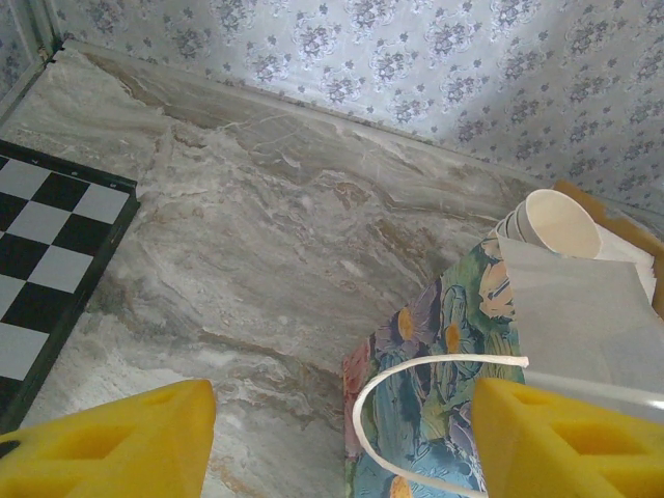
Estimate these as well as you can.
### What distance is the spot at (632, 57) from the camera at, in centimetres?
From where the picture was taken, the spot at (632, 57) is about 56.4 cm away.

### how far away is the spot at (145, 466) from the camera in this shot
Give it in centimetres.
In this image, the depth of the spot at (145, 466) is roughly 6.3 cm.

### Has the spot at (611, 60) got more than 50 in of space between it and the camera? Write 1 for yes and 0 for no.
0

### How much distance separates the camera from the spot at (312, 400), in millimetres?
From the viewpoint of this photo, the spot at (312, 400) is 421 mm away.

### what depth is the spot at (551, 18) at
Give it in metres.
Seen from the camera, the spot at (551, 18) lies at a depth of 0.527 m.

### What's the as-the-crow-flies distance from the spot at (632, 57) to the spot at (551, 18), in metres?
The spot at (632, 57) and the spot at (551, 18) sit about 0.142 m from each other.

